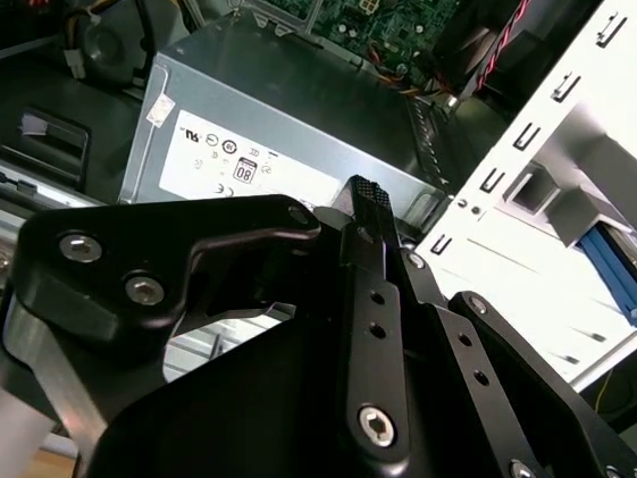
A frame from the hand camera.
- Quick one: depth of the surface at [124, 201] (meters)? Leave out the unit.
= 0.225
- What is the depth value of the surface at [385, 363] (meters)? Leave out the unit.
= 0.076
- Give me the depth of the surface at [377, 209]. [meters] Leave out the unit.
= 0.146
- The surface at [553, 354] — depth (meters)? Leave out the unit.
= 0.480
- i need the depth for the surface at [115, 332]
[meters] Leave out the unit.
= 0.067
- How far is the surface at [615, 313] from where the picture was taken (meters)? Leave out the unit.
= 0.442
